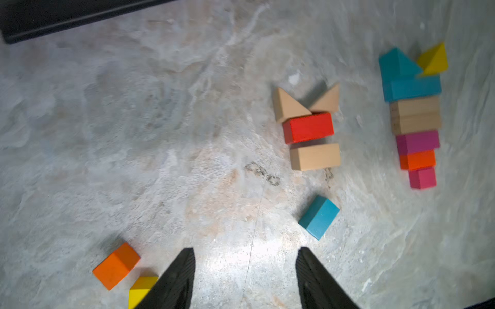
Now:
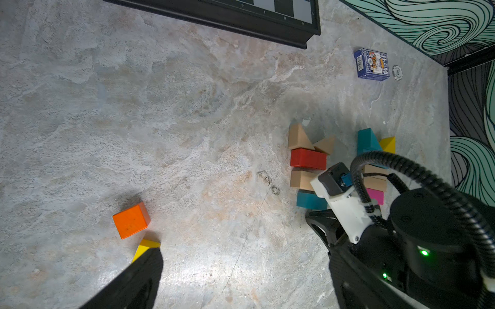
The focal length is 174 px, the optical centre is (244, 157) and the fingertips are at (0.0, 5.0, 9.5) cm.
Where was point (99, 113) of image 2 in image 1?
[52, 168]
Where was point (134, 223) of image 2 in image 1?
[115, 271]
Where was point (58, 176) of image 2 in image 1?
[40, 243]
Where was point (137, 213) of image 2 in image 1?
[114, 261]
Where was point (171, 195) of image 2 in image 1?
[153, 225]
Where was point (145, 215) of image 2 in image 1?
[131, 255]
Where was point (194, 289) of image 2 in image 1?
out of view
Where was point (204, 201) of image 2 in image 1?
[191, 220]
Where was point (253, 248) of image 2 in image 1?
[262, 253]
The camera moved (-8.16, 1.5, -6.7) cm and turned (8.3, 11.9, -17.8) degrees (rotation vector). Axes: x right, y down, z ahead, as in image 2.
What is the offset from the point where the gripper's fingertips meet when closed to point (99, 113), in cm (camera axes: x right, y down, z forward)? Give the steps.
In image 1: (52, 168)
Lens distortion: small
With the camera's turn undone = (52, 168) rotated by (-8.3, -11.9, 17.8) degrees = (-47, 115)
Disparity in x = -47 - 99 = -146 px
Pixels from centre = -47 - 244 = -291 px
Depth = (focal length * move right - pixels from centre * move ahead) / disparity = (174 * (-8.16) - (-291) * (-6.7)) / (-146) = (-1419.84 - 1949.7) / (-146) = -3369.54 / (-146) = 23.1 cm
Right of the camera: about -19.3 cm
Down from the camera: about -5.6 cm
From the fingertips = (right, down, depth) - fingertips = (-19.3, -5.6, 23.1) - (0.0, 5.0, 9.5) = (-19.3, -10.6, 13.6) cm
If I closed now, would that point be between the fingertips? no
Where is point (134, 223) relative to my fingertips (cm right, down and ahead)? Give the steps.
In image 1: (115, 271)
Lens distortion: small
With the camera's turn undone = (115, 271) rotated by (-8.3, -11.9, 17.8) degrees = (-22, 275)
Disparity in x = -22 - 134 = -156 px
Pixels from centre = -22 - 244 = -266 px
Depth = (focal length * move right - pixels from centre * move ahead) / disparity = (174 * (-8.16) - (-266) * (-6.7)) / (-156) = (-1419.84 - 1782.2) / (-156) = -3202.04 / (-156) = 20.5 cm
Right of the camera: about -13.0 cm
Down from the camera: about 7.3 cm
From the fingertips = (right, down, depth) - fingertips = (-13.0, 7.3, 20.5) - (0.0, 5.0, 9.5) = (-13.0, 2.3, 11.0) cm
If I closed now, would that point be between the fingertips? no
